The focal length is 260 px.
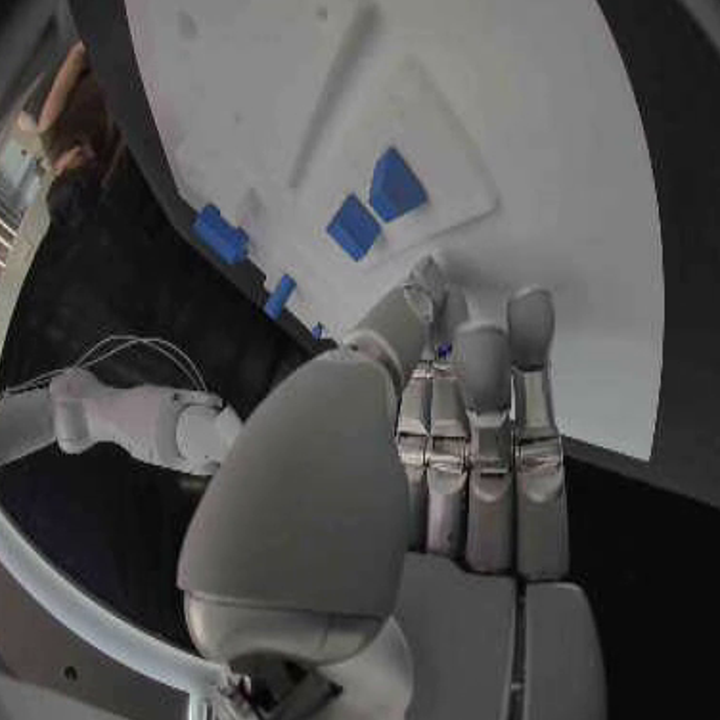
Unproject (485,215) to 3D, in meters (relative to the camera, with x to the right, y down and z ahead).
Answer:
(0.048, -0.047, 0.090)

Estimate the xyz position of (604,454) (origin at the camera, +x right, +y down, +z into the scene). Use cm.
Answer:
(21.4, 6.0, 15.8)

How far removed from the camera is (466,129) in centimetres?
7.0

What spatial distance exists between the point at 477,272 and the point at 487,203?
3.9 centimetres

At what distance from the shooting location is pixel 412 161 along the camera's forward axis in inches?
3.35

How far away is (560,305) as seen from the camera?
93mm

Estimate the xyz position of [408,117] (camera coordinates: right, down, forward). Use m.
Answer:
(0.015, -0.065, 0.073)

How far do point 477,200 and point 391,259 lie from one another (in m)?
0.072

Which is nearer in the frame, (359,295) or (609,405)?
(609,405)

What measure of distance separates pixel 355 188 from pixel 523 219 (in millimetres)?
74

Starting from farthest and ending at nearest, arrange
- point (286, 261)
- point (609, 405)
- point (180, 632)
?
point (180, 632) → point (286, 261) → point (609, 405)

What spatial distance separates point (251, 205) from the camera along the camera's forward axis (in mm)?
201

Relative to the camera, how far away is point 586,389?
0.114 meters

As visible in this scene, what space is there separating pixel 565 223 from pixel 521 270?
29mm

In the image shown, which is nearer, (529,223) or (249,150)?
(529,223)

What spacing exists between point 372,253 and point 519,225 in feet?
0.277

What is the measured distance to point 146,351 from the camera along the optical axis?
697 millimetres

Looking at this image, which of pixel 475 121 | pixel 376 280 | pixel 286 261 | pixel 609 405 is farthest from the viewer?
pixel 286 261

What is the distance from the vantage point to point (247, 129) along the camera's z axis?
12.1cm

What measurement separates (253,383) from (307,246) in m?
0.826

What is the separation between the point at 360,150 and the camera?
9.5 centimetres

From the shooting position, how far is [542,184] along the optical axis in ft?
0.217

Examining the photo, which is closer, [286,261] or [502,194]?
[502,194]
